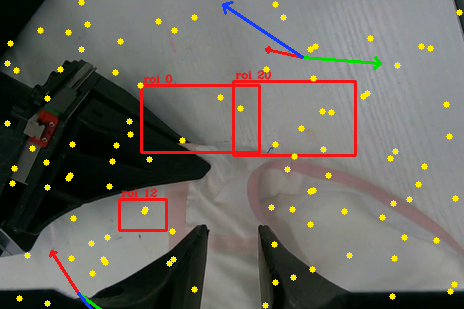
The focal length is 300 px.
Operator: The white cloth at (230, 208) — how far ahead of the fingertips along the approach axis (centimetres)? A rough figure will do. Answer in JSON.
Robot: {"value_cm": 5}
